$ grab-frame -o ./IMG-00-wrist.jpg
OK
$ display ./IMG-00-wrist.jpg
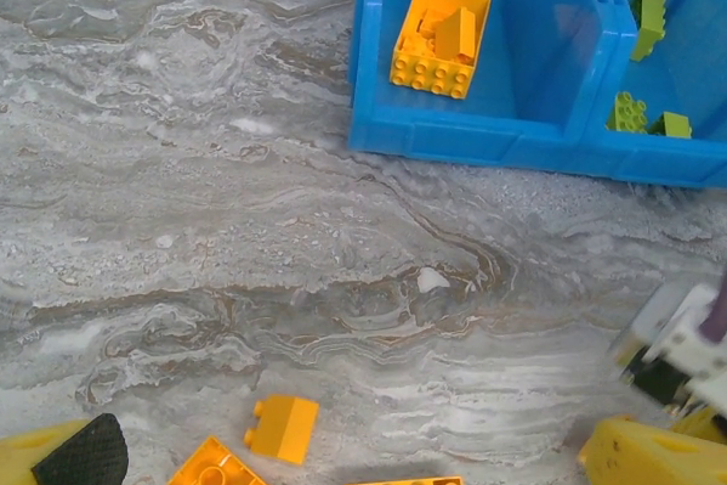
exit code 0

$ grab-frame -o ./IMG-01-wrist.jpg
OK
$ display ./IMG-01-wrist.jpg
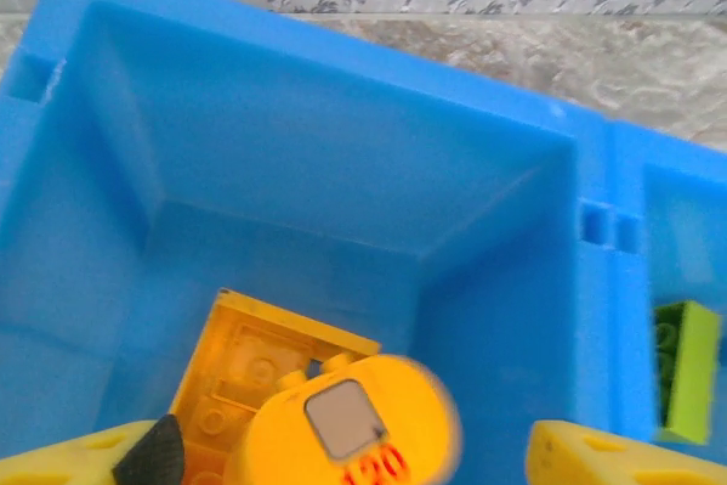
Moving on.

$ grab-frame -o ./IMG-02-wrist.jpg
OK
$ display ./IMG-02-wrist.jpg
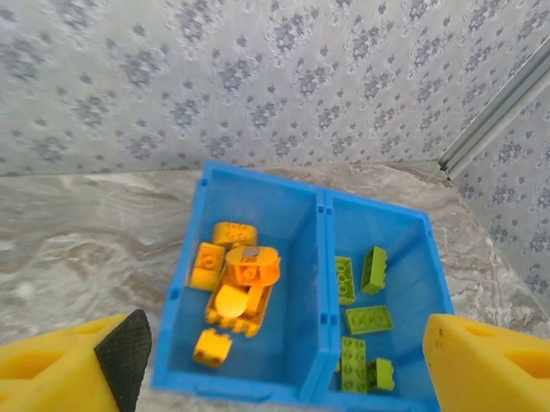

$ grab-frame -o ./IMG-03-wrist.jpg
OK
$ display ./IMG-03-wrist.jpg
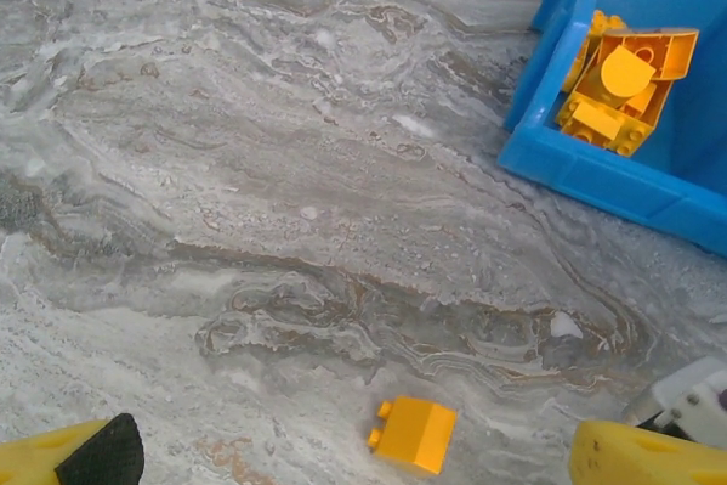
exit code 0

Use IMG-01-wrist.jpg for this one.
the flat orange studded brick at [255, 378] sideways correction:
left 0.04 metres
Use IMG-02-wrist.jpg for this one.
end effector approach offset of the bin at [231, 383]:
0.15 metres
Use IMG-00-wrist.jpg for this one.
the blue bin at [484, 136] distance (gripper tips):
0.27 metres
